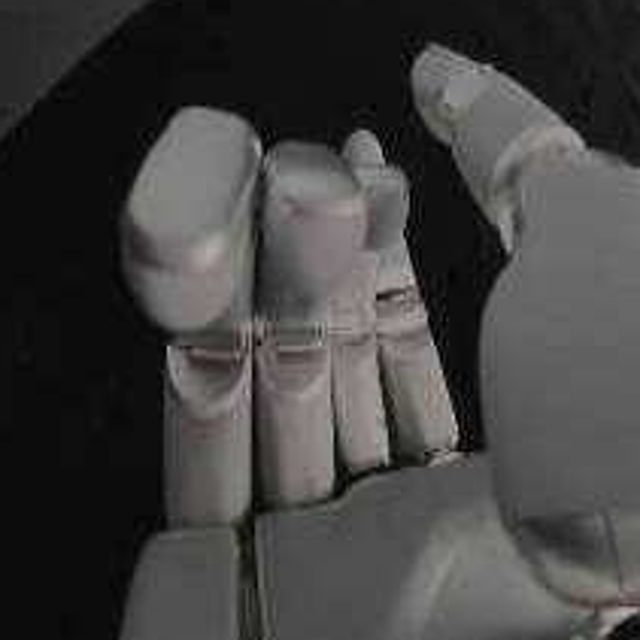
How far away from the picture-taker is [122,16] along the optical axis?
24.1 centimetres

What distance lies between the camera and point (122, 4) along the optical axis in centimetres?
23.4

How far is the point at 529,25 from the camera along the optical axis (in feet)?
2.087

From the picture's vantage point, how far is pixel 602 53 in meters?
0.669
